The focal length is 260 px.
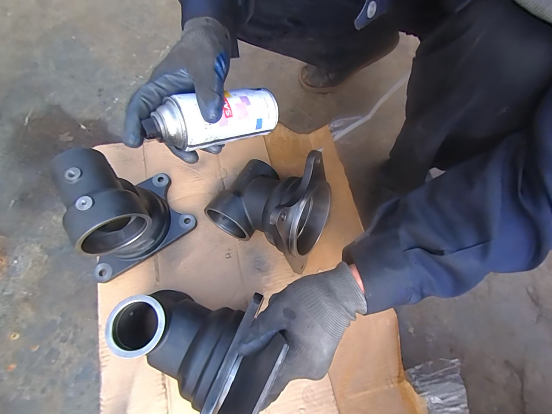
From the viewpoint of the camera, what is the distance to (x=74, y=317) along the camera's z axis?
497mm

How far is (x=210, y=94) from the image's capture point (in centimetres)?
26.7

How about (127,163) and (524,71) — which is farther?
(127,163)

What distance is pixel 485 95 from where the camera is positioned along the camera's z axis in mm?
216

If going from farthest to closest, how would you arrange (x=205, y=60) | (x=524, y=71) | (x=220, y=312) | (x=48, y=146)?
(x=48, y=146) > (x=220, y=312) > (x=205, y=60) > (x=524, y=71)

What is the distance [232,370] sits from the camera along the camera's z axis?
34.0cm

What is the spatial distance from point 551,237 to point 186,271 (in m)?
0.530

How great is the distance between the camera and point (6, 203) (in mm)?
568

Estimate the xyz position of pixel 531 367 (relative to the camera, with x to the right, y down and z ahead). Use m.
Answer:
(0.503, 0.317, 0.515)

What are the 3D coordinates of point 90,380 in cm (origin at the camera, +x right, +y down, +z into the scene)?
(-32.8, 30.8, 46.3)

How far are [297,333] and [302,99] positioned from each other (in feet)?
2.140

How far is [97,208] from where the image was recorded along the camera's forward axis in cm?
35.1

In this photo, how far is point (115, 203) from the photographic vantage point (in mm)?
361

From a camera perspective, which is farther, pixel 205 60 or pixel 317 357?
pixel 205 60

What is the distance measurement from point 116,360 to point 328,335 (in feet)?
1.389

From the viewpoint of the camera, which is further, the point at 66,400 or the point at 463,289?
the point at 66,400

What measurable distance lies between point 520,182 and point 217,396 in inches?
15.99

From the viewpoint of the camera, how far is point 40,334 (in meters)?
0.490

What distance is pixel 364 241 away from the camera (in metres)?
0.298

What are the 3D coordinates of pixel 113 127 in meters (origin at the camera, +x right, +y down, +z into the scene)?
(-0.403, -0.197, 0.646)

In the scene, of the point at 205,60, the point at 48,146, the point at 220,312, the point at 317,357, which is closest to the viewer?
the point at 317,357

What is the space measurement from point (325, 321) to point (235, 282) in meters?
0.302

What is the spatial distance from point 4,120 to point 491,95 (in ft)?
3.140
